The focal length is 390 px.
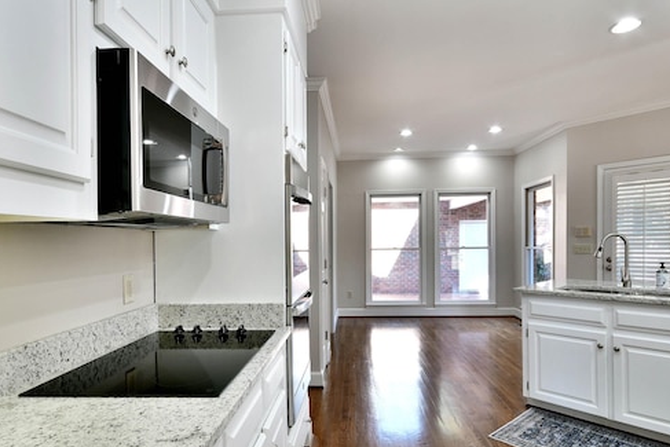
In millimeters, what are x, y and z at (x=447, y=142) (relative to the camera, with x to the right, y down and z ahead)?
(1644, -1166, 5631)

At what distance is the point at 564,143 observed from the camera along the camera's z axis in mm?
4691

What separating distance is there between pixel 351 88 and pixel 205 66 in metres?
2.17

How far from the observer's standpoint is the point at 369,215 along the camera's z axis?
6268 mm

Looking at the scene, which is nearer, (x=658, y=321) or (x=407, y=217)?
(x=658, y=321)

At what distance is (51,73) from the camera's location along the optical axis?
2.79 feet

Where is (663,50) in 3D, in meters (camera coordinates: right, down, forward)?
(2.49, -1.31, 2.93)

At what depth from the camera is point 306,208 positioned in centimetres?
221

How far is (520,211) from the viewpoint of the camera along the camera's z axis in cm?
587

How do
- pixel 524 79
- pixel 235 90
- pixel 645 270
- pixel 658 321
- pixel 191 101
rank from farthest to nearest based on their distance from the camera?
pixel 645 270 → pixel 524 79 → pixel 658 321 → pixel 235 90 → pixel 191 101

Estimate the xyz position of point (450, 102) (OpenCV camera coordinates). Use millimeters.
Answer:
(1198, -1241, 4022)

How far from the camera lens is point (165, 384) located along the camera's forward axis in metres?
1.08

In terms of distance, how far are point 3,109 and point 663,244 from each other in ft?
17.0

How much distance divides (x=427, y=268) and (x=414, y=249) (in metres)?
0.37

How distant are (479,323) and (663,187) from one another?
2.80m

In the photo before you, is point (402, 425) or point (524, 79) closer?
point (402, 425)

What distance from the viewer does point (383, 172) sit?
20.7ft

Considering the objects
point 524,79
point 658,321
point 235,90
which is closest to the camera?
point 235,90

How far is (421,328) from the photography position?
5.42 meters

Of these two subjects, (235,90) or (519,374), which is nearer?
(235,90)

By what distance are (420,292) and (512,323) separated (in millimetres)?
1419

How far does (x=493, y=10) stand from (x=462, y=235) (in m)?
4.21

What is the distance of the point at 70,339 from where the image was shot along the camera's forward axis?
49.2 inches
